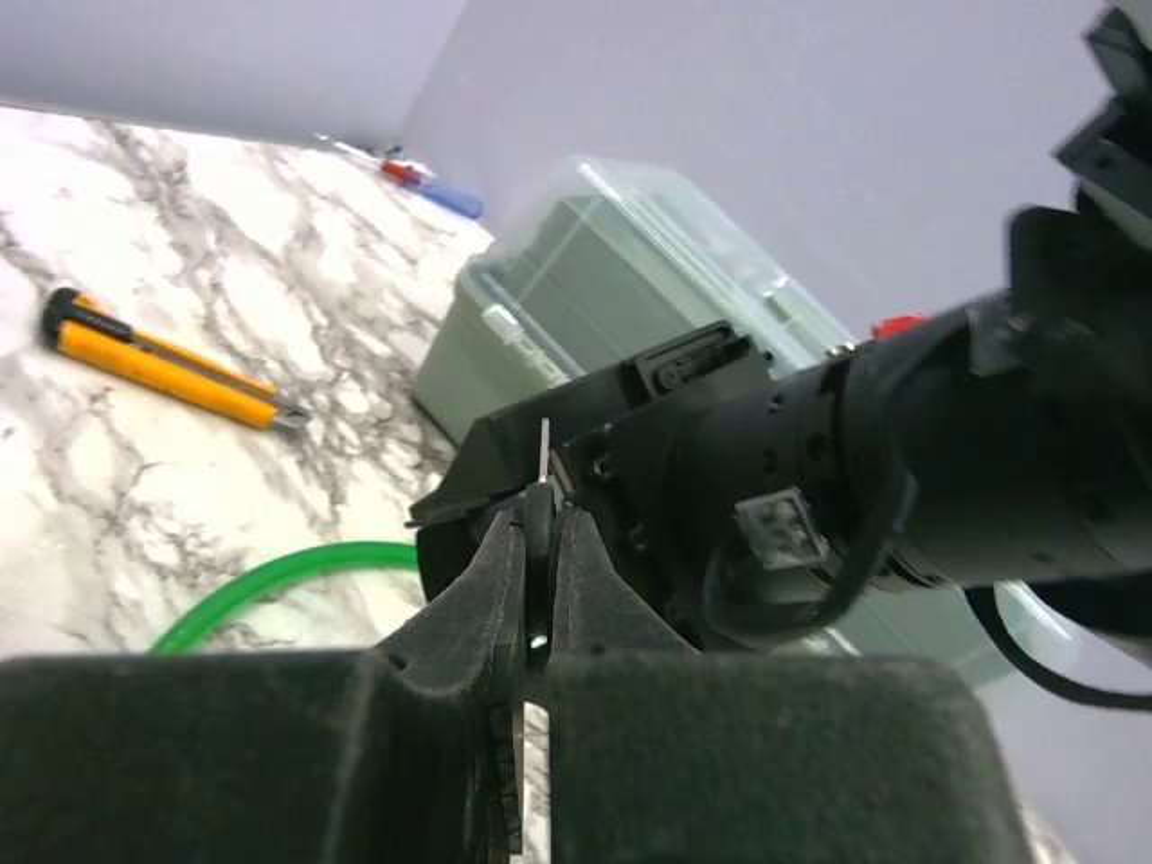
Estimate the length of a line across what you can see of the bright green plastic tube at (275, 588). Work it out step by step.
Real size: about 12.8 cm
Edge pixels: (171, 626), (400, 544)
Apparent size = sqrt((400 - 171)^2 + (626 - 544)^2) = 243 px
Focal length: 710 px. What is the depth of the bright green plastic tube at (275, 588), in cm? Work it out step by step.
Distance = focal length * real size / apparent size = 710 * 12.8 / 243 = 37.4 cm
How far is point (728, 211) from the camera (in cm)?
68.6
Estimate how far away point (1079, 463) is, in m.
0.11
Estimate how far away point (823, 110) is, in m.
0.63
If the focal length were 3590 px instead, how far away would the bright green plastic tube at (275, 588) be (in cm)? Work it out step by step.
Distance = focal length * real size / apparent size = 3590 * 12.8 / 243 = 189.1 cm
